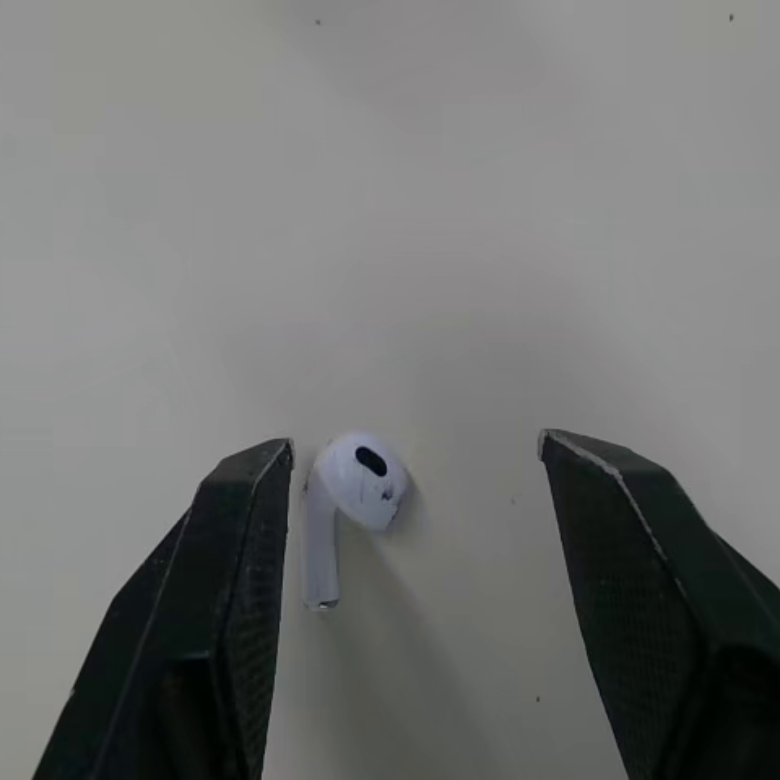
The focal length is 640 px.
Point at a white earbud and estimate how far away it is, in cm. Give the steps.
Pixel: (356, 480)
Edge pixels: (302, 569), (383, 445)
Size in the image = sqrt((383 - 302)^2 + (569 - 445)^2) = 148 px
Physical size: about 2.5 cm
Distance = focal length * physical size / size in the image = 640 * 2.5 / 148 = 10.8 cm
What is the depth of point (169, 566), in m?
0.067
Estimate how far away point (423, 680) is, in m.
0.106
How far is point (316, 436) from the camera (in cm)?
11.4
